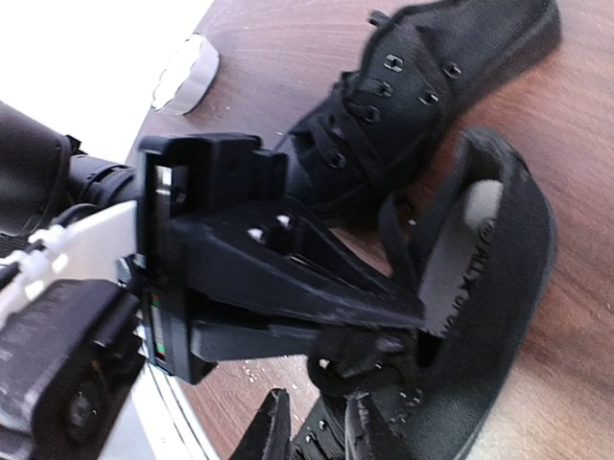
range delta point 137,103 minus point 489,425: 507 mm
lens-to-point 335,386 distance: 105 mm
measured depth of point 311,352: 103 mm
distance camera to point 447,387: 110 mm
